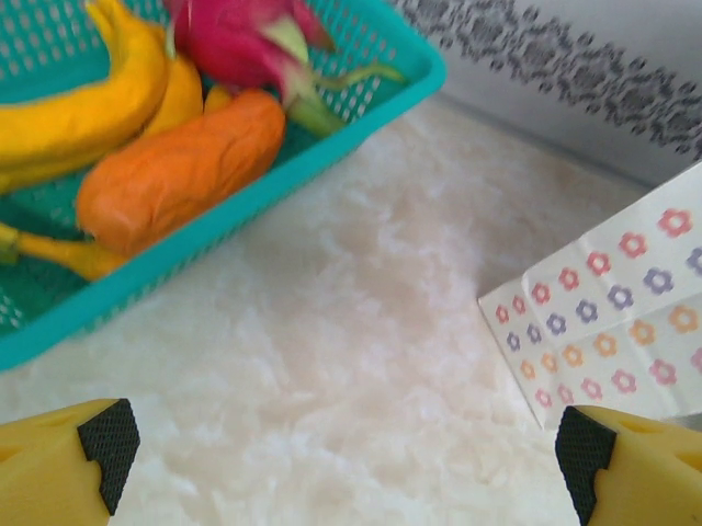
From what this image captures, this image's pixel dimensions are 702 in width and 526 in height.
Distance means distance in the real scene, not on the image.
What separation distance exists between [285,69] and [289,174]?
0.125 m

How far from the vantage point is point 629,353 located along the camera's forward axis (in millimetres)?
249

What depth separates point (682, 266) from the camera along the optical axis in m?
0.217

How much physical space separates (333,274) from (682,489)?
282 mm

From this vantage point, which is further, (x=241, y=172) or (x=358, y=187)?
(x=358, y=187)

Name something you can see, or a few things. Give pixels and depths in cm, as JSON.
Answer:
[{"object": "bench", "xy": [362, 329], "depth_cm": 32.3}, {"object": "basket", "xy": [327, 161], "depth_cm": 25.0}, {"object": "bag", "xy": [614, 318], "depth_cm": 25.4}]

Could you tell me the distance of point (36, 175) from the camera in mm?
262

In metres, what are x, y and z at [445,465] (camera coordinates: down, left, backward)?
(0.137, -0.070, -0.295)

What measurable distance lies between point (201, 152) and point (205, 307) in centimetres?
10.8

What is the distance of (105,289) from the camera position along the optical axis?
180 mm

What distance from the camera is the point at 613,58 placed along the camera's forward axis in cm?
42.3

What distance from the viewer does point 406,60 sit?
33.3 centimetres

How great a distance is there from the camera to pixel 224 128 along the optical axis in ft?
0.853

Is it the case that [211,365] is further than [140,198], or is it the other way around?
[211,365]

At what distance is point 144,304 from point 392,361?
17.7cm

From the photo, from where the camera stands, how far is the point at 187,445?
0.257 meters

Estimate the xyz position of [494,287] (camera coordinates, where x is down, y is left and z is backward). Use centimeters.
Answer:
(1.8, -13.1, -37.5)

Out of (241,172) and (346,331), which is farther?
(346,331)
